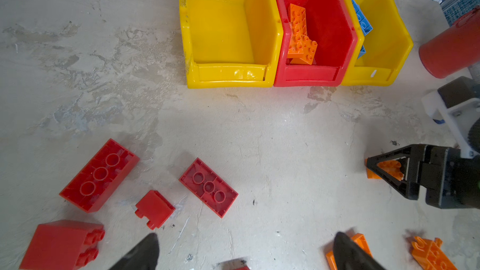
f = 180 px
Prompt: To tap the studded blue lego at <366, 26> on the edge farthest from the gripper, which edge should the gripper aim for, left or right as seen by the camera?
Response: Right.

Prompt: If the hand sits mid-frame, which side of it, right or left, has less room to spare because of the studded blue lego at <366, 26>?
Response: Right.

Prompt: Which image half, left or right, should the arm drop a lid in so it shares a side with the red container at <331, 31>?
Response: Right.

